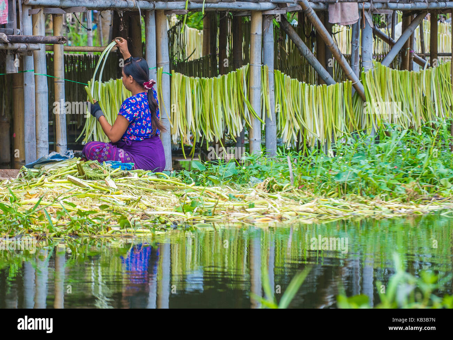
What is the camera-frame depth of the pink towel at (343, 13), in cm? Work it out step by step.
Opposite edges: (328, 14), (358, 14)
Actual size across the view ≈ 34.4 cm
Apparent size = 358 - 328 = 30 px
Focal length ≈ 1090 px
Depth = focal length × actual size / apparent size = 1090 × 34.4 / 30 = 1249.9 cm
